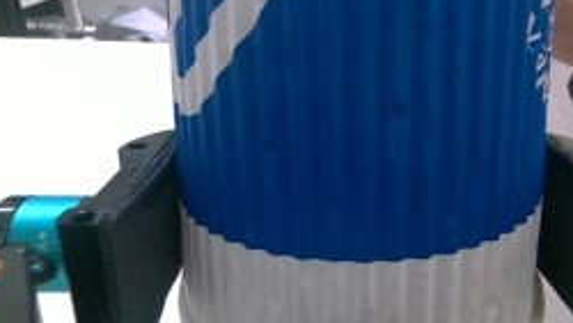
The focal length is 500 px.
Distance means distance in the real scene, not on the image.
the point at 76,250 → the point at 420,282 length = 4.6cm
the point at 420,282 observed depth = 6.6cm
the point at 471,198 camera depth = 6.5cm
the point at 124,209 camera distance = 7.0cm
